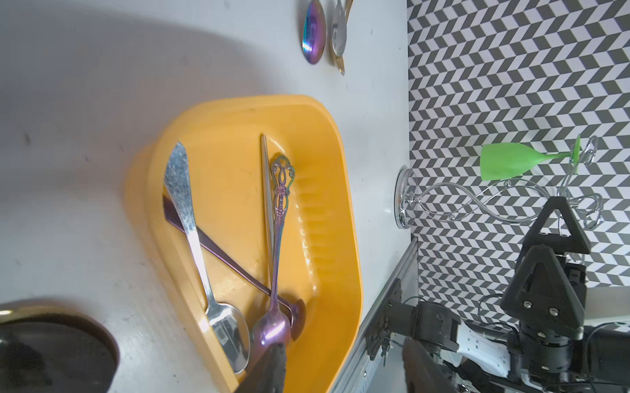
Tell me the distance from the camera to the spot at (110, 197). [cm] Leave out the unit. 14.9
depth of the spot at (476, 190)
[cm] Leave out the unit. 60.6
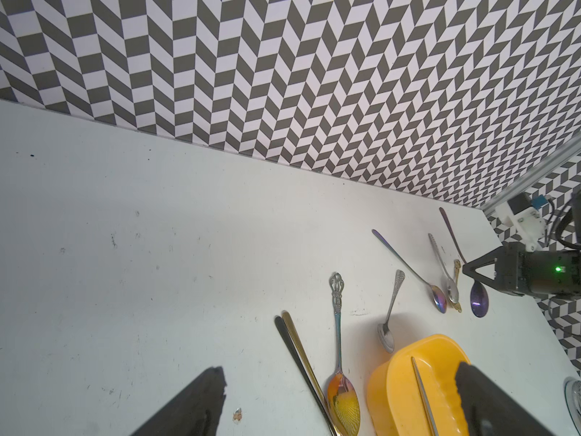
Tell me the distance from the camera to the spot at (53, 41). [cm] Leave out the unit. 35.4
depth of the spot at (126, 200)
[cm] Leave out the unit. 37.0
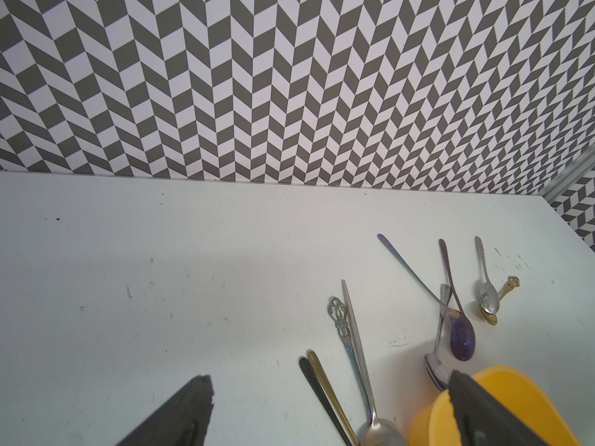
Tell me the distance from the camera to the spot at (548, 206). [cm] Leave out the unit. 62.8
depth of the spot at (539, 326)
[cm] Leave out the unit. 37.8
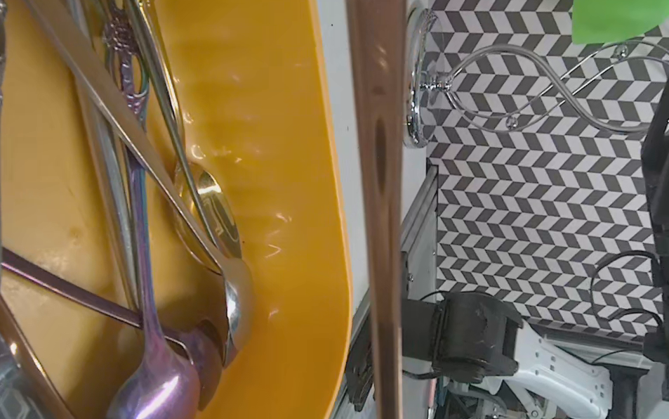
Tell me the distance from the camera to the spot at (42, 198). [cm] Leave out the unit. 16.6
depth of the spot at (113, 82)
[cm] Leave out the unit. 18.2
